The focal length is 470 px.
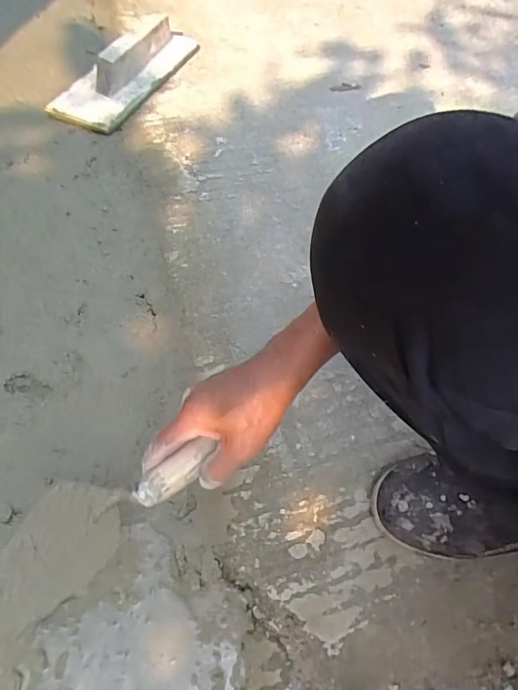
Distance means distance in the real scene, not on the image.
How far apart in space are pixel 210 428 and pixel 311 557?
0.20 metres

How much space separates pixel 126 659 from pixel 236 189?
24.93 inches

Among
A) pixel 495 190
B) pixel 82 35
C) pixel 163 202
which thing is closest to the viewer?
pixel 495 190

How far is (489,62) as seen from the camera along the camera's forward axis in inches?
40.97

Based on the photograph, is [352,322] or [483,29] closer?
[352,322]

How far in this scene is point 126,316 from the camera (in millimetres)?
629

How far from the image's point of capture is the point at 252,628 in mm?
454

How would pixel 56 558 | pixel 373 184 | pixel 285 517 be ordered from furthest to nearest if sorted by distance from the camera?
pixel 285 517 > pixel 56 558 > pixel 373 184

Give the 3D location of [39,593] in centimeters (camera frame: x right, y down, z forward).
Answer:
(-18.1, 20.5, 38.7)

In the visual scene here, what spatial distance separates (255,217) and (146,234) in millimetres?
168

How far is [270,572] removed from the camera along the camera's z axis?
479 mm

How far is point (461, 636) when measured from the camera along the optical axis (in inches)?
18.12

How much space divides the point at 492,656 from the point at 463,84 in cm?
101.6

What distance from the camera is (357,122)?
2.854 ft

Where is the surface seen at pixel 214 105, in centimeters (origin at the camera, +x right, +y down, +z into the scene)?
(-8.1, -43.6, 85.5)

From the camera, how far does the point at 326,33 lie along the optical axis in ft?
3.32

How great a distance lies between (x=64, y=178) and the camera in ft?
2.46

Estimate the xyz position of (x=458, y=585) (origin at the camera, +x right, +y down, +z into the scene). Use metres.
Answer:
(0.205, 0.247, 0.480)

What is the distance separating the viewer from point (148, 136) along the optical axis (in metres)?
0.80

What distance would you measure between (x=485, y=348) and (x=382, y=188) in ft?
0.26

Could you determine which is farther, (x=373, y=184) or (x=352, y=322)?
(x=352, y=322)

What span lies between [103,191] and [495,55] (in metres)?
0.94

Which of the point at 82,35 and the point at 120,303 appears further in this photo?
the point at 82,35
